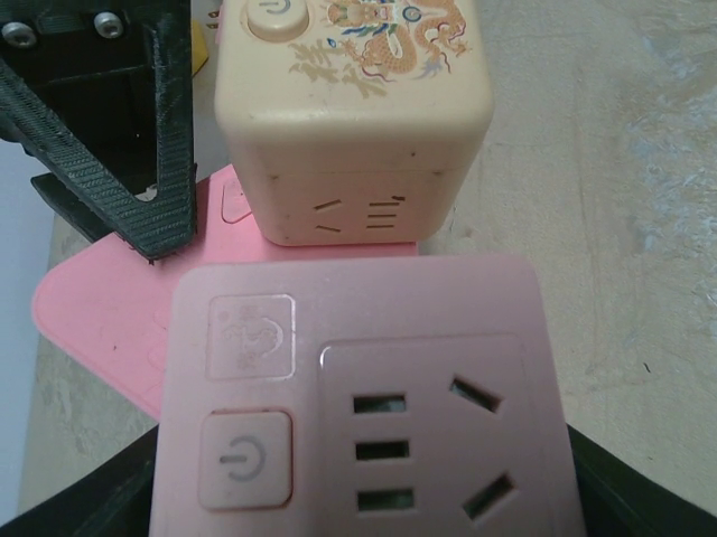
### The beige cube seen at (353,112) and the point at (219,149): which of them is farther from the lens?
The point at (219,149).

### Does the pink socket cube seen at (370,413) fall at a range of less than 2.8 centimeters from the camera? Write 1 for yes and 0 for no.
0

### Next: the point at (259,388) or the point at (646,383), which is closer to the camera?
The point at (259,388).

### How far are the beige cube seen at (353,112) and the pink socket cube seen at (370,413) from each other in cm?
5.3 centimeters.

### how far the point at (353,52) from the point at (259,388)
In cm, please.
6.5 centimeters.

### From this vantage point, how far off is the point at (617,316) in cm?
18.2 centimeters.

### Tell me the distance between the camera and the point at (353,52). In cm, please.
8.5 centimeters.

